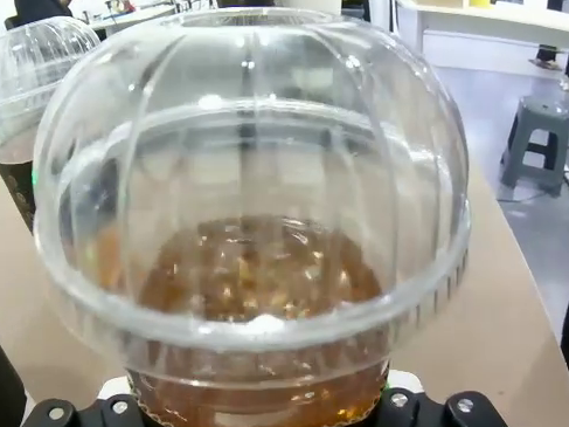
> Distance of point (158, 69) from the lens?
Approximately 8 cm.
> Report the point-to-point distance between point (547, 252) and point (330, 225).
Approximately 181 cm.
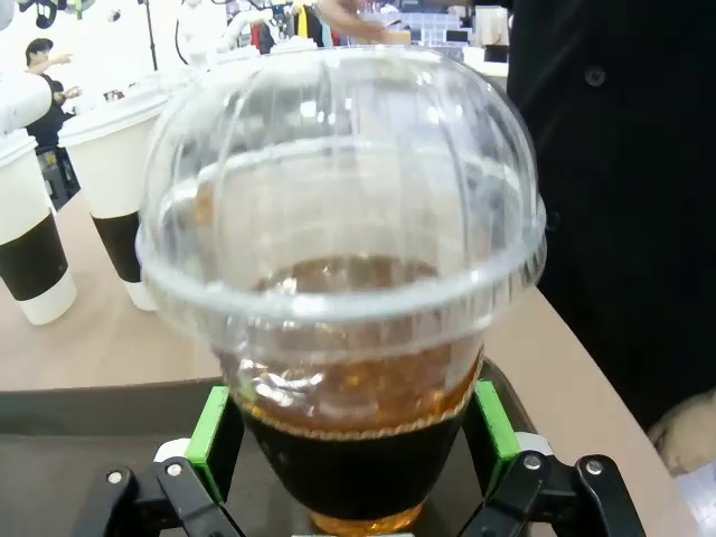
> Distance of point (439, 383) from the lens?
Approximately 8 cm.
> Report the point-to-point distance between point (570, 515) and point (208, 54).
Approximately 278 cm.
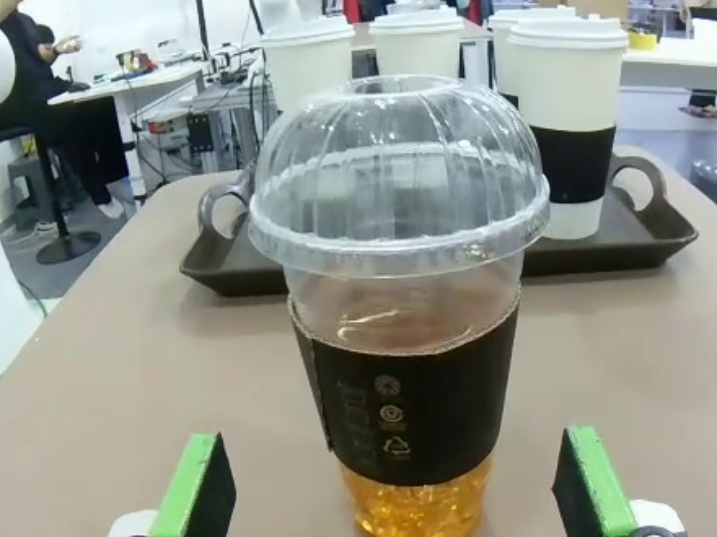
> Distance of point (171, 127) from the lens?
Approximately 239 cm.
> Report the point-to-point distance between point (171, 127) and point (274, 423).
Approximately 232 cm.
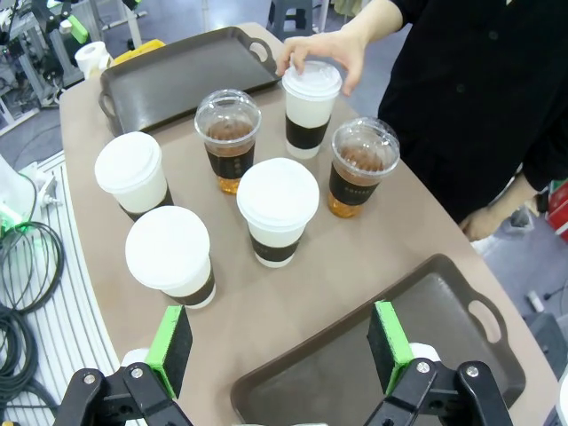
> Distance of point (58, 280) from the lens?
Approximately 57 cm.
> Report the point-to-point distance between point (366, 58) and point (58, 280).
Approximately 244 cm.
